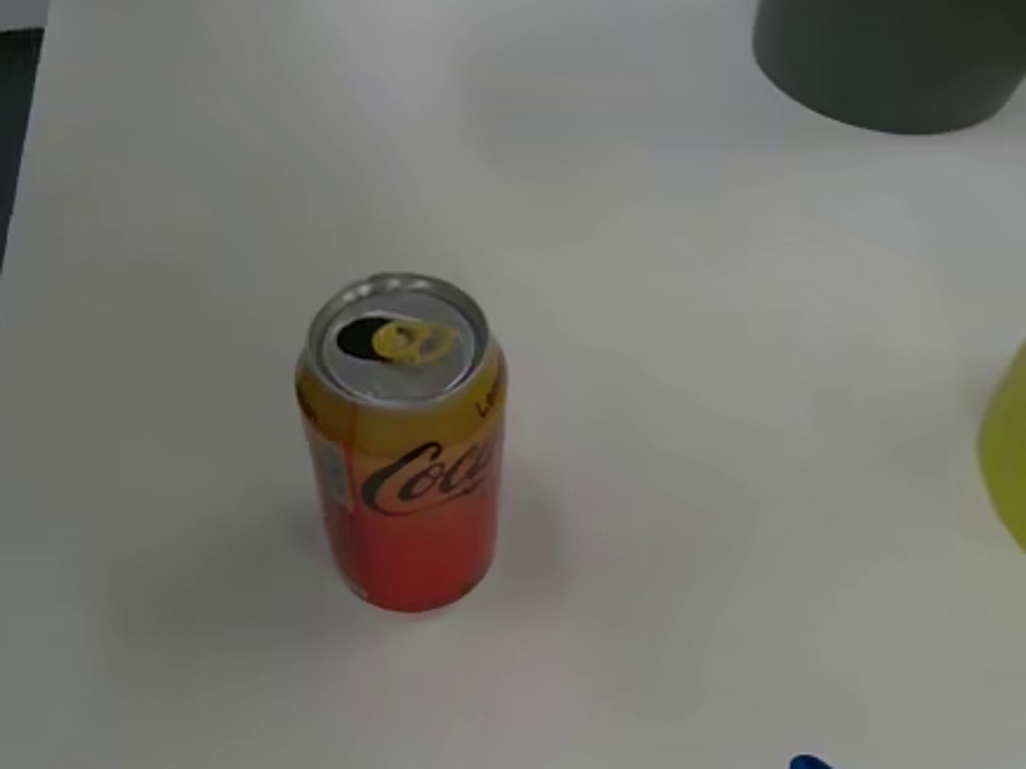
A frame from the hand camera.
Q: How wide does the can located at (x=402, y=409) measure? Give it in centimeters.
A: 5.9
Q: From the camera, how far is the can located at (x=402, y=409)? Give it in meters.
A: 0.261
